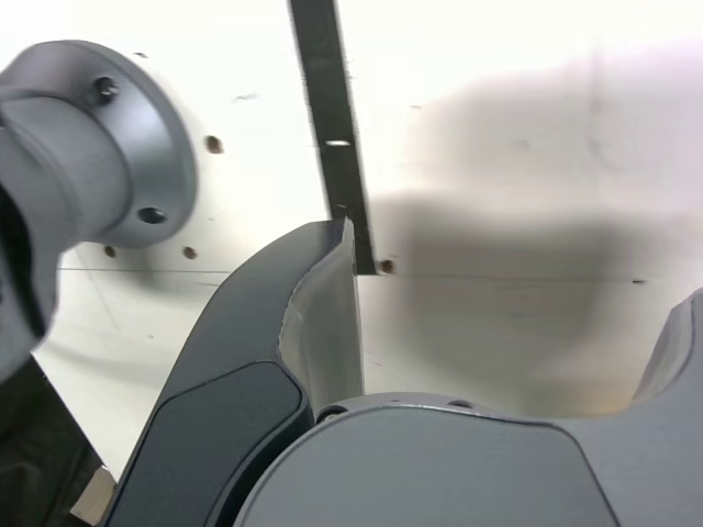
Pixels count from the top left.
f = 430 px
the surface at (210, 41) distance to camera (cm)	18.2
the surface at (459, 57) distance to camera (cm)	16.1
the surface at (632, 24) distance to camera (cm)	14.2
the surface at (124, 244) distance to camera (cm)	23.7
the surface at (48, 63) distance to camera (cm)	19.1
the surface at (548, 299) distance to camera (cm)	20.2
